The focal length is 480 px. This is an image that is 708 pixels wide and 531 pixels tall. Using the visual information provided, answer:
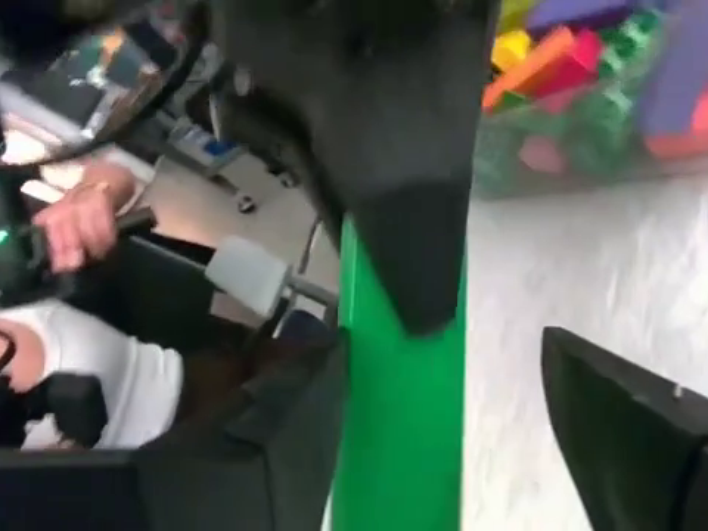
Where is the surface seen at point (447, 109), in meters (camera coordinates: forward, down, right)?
(0.102, -0.034, 0.020)

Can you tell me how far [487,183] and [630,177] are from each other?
0.303 feet

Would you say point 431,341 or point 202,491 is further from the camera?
point 431,341

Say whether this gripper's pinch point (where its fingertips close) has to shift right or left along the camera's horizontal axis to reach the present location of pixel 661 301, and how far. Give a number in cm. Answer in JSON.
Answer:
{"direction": "right", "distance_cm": 12.6}

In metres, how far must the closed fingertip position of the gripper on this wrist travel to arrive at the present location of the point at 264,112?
0.076

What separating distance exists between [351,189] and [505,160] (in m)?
0.212

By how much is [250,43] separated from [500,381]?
0.231 m

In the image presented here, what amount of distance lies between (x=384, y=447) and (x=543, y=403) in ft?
0.540

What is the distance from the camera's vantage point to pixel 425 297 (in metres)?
0.109

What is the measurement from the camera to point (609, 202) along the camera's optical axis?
26.1 centimetres

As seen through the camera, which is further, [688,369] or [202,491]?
[688,369]

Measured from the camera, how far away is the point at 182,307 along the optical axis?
3.277 feet

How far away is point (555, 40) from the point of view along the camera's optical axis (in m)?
0.256

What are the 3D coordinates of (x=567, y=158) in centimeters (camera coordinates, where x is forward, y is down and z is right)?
(26.1, -6.1, 12.1)

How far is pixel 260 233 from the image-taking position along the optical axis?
3194 millimetres

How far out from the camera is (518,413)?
0.816 feet

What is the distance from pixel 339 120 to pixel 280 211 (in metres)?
3.020

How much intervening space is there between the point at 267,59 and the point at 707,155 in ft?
0.737

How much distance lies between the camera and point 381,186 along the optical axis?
4.02 inches

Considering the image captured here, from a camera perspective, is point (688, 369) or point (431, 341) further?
point (688, 369)

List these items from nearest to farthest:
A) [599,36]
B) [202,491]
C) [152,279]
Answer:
[202,491]
[599,36]
[152,279]

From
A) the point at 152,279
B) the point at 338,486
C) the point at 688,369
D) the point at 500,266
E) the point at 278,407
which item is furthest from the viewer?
the point at 152,279

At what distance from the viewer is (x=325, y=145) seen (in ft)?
0.322

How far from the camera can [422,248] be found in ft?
0.351

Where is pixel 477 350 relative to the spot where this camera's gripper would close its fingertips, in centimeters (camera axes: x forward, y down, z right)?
(18.1, 3.3, 5.5)

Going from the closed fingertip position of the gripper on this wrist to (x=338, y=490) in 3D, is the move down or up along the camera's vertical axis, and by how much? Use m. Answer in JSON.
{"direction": "down", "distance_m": 0.030}

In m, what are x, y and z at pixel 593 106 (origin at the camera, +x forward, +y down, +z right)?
(0.219, -0.076, 0.115)
